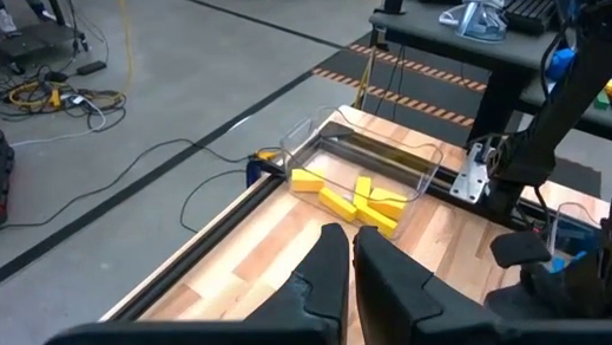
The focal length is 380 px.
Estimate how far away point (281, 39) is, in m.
3.412
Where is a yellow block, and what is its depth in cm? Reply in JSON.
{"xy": [307, 182], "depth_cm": 69.8}
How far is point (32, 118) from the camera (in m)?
2.314
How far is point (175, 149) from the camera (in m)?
2.171
